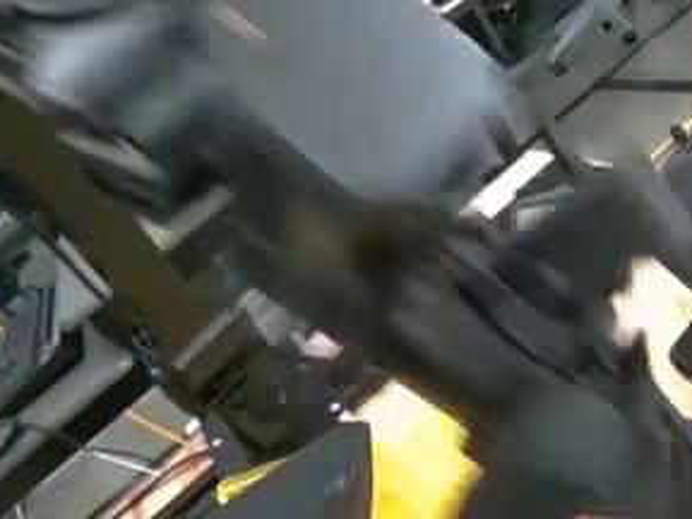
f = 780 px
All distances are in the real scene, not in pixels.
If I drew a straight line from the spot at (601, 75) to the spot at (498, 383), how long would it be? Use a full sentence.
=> Measured point to point, the spot at (601, 75) and the spot at (498, 383) are 342.4 cm apart.
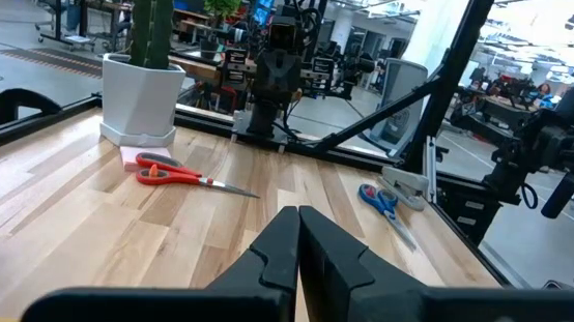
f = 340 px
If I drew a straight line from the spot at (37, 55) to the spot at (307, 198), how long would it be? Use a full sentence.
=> Measured point to point, the spot at (37, 55) and the spot at (307, 198) are 525.7 cm apart.
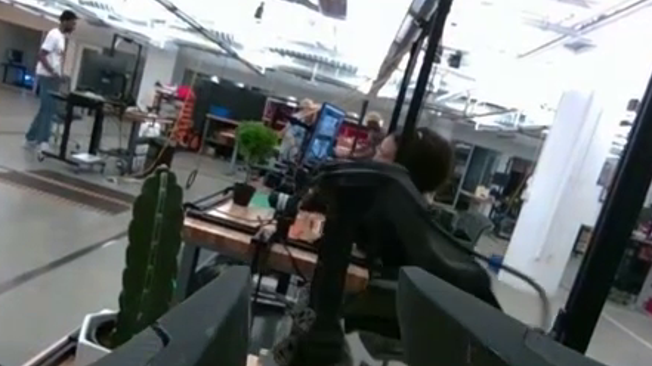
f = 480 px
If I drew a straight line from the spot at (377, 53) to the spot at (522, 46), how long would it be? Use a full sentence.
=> Measured point to point, the spot at (377, 53) and the spot at (522, 46) are 146.0 cm apart.
